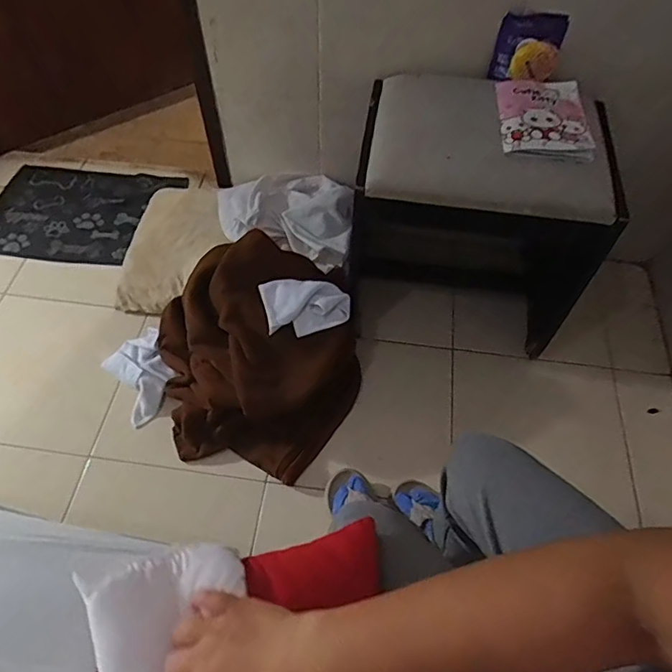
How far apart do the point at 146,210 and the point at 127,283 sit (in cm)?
23.8

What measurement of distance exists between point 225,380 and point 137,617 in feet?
2.326

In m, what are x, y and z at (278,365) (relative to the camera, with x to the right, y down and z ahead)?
(-0.119, 0.060, 1.073)

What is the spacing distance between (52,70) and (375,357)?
146.0cm

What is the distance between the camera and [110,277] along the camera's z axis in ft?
4.479

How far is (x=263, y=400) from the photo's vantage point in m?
1.079

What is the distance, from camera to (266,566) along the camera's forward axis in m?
0.467

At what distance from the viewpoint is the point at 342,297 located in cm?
108.9

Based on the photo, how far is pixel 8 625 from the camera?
0.481m

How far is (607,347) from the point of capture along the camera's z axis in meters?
1.309

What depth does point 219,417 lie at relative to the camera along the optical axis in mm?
1091

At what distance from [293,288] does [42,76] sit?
1.335 meters

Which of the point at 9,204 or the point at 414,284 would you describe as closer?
the point at 414,284

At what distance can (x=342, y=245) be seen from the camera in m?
1.208

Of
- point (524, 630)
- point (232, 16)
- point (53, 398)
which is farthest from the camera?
point (53, 398)

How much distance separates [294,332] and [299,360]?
0.202 feet

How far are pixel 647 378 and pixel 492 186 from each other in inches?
24.14

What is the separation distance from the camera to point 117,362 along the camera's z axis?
4.009 ft

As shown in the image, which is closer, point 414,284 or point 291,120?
point 291,120

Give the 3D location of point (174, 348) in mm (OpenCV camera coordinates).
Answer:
(-377, 29, 1206)

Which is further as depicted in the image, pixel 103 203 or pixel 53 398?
pixel 103 203

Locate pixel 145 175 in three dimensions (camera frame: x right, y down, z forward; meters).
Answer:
(-0.584, -0.492, 1.580)

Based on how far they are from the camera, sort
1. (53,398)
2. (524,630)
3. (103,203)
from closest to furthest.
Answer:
(524,630) → (53,398) → (103,203)
